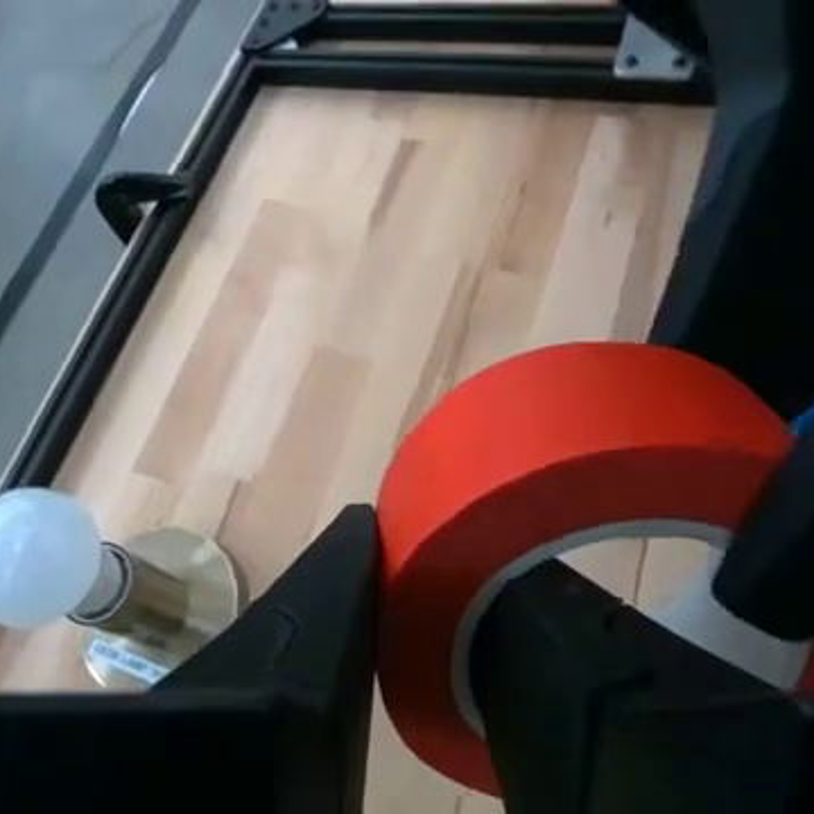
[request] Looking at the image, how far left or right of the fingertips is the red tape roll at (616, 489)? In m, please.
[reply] 0.018 meters right
